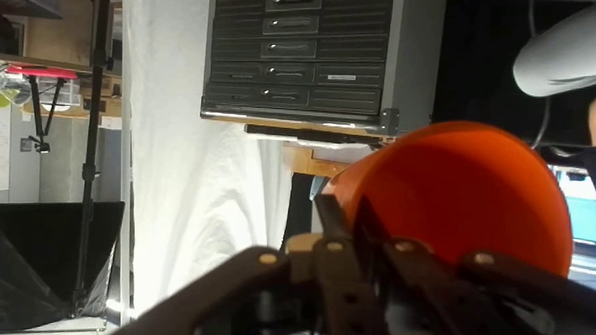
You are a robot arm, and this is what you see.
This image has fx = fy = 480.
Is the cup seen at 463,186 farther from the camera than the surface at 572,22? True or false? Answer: False.
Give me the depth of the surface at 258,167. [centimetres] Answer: The camera is 268.6 centimetres from the surface at 258,167.
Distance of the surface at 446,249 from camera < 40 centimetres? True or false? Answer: True.
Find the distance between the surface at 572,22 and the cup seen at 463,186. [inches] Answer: 40.3 inches or so.
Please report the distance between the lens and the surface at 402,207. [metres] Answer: About 0.228 metres.
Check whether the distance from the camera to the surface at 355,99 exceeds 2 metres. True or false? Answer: False.
